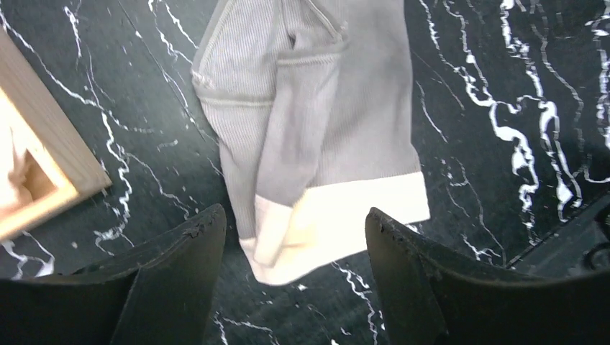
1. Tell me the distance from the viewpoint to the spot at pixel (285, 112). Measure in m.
0.209
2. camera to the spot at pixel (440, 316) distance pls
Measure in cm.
7.1
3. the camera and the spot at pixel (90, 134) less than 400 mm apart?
Yep
